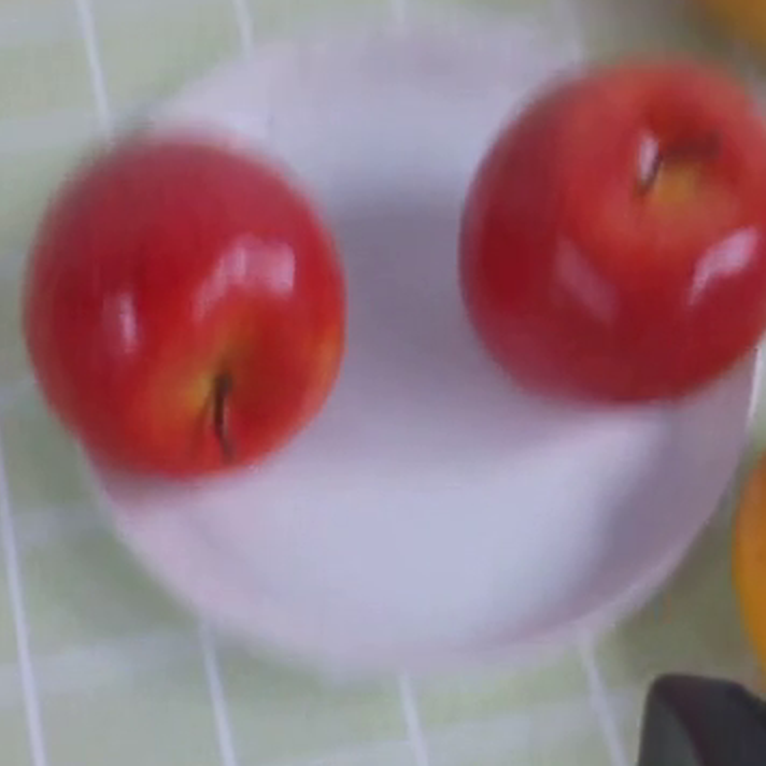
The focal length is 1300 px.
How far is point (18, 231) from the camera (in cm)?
38.8
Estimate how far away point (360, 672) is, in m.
0.334
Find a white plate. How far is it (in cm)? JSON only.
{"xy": [452, 519], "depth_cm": 34.9}
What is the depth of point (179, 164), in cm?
29.6
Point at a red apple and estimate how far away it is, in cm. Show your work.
Location: (633, 229)
Edge pixels: (630, 63), (630, 401)
Size in pixels = 401 - 63 = 338 px
Physical size ≈ 7.8 cm
Depth = focal length × physical size / size in pixels = 1300 × 7.8 / 338 = 30.0 cm
